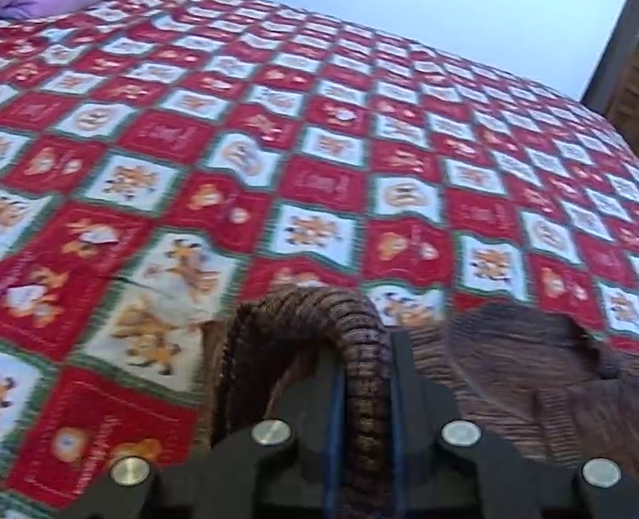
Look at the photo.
Operator: What's the depth of pixel 638,271 in this frame? Roughly is fine.
Robot: approximately 52 cm
Operator: Work out how far pixel 162,45 is from the camera's viewpoint. Roughly is fine.
Robot: approximately 72 cm
Operator: From the camera, how far is pixel 157,387? Roughly is fine.
Robot: approximately 27 cm
